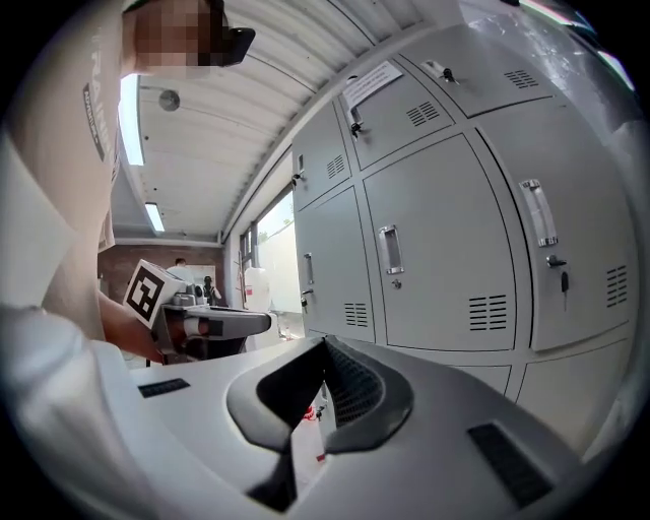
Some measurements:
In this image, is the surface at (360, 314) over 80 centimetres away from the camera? no
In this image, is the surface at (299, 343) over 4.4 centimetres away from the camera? yes
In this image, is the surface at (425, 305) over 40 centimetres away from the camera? no
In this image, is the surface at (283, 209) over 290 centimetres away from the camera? no
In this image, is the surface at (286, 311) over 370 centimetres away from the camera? no
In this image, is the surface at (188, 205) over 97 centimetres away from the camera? yes
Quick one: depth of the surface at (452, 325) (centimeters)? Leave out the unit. 23.3
